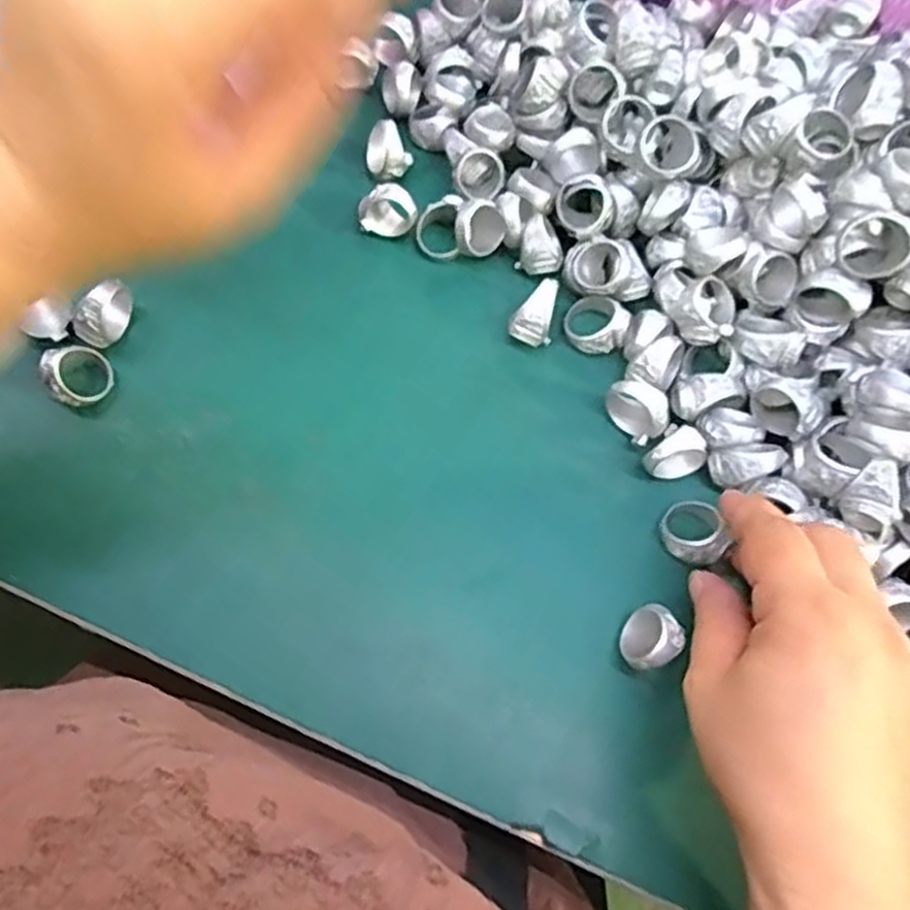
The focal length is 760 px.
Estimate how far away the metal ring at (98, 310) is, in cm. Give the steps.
Opposite edges: (104, 281), (103, 349)
Actual size ≈ 3.0 cm
Size in pixels = √((104 − 103)² + (349 − 281)²) = 68 px
Depth = focal length × actual size / size in pixels = 760 × 3.0 / 68 = 33.5 cm
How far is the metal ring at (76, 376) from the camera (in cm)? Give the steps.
Opposite edges: (39, 375), (115, 375)
Actual size ≈ 3.2 cm
Size in pixels = 115 − 39 = 76 px
Depth = focal length × actual size / size in pixels = 760 × 3.2 / 76 = 32.0 cm
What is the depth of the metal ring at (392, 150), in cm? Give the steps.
Opposite edges: (389, 118), (389, 181)
Actual size ≈ 3.0 cm
Size in pixels = 181 − 118 = 63 px
Depth = focal length × actual size / size in pixels = 760 × 3.0 / 63 = 36.2 cm
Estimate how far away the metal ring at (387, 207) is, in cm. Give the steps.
Opposite edges: (357, 210), (417, 210)
Actual size ≈ 2.8 cm
Size in pixels = 417 − 357 = 60 px
Depth = focal length × actual size / size in pixels = 760 × 2.8 / 60 = 35.5 cm
